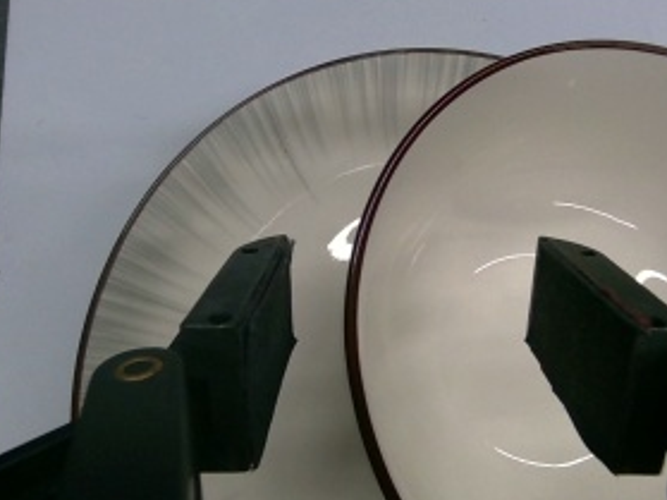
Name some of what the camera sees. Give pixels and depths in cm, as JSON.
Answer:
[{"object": "streaked bowl", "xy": [216, 216], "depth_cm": 15.0}]

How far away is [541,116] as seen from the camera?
12.2cm

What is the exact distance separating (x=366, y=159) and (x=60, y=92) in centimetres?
10.5

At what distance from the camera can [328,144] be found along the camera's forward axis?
0.528 feet

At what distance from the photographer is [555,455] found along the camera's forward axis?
14.5cm

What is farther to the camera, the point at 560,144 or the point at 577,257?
the point at 560,144

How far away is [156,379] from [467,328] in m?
0.11

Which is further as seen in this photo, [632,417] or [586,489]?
[586,489]

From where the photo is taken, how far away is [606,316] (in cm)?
7.2

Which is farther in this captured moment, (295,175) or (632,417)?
(295,175)

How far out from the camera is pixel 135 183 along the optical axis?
17.0 centimetres

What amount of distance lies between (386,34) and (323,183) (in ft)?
0.22

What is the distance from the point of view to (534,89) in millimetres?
114

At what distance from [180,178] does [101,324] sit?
0.04m

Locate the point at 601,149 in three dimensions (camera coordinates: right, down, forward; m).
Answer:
(0.068, -0.026, 0.128)

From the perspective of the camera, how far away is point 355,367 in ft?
0.27

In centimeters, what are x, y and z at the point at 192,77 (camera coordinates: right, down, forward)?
(-4.8, -5.9, 18.0)

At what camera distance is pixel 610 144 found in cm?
12.6
